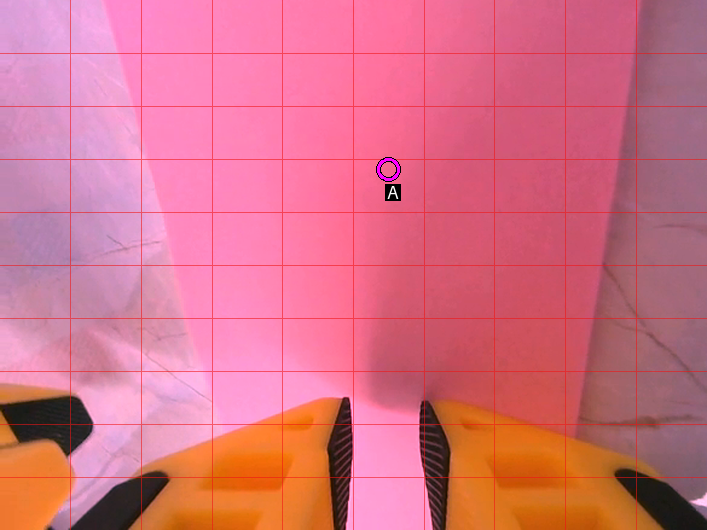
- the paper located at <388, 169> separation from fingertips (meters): 0.050
